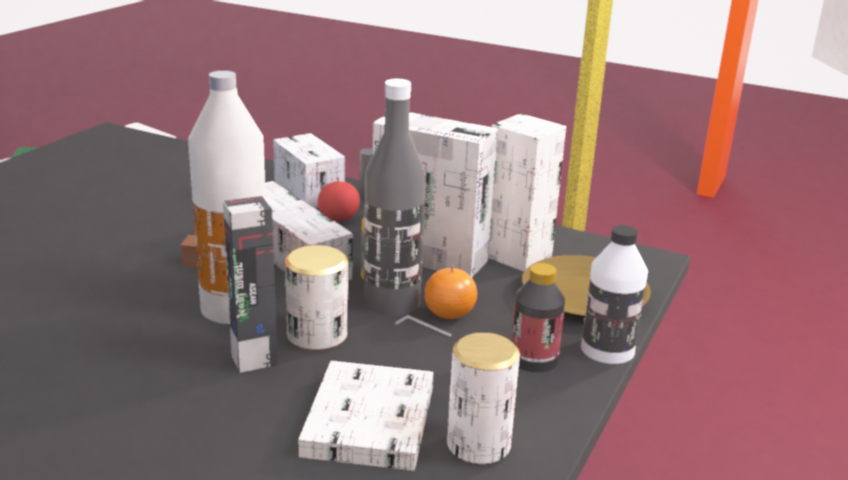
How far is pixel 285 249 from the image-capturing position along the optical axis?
1.301m

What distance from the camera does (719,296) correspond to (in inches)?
122.72

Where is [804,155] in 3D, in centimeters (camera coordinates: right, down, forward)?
(177.9, -39.5, 439.6)

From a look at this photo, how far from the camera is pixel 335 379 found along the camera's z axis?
3.435 feet

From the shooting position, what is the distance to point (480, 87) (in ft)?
17.041

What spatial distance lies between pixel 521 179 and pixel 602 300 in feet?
0.838

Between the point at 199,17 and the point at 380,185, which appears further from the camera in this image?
the point at 199,17

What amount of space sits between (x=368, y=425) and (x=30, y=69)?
4.831 meters

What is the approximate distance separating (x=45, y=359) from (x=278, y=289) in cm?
31.0

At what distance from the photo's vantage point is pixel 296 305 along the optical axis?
111.7 cm

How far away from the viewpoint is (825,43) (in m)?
5.946

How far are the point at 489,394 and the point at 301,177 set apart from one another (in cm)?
68.6

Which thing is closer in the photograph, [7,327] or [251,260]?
[251,260]

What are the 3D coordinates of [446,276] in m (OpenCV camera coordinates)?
(0.029, 0.047, 1.198)

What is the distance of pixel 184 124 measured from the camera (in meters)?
4.452

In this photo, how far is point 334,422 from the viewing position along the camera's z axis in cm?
97.6

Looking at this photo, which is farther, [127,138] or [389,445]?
[127,138]

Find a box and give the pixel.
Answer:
[306, 166]
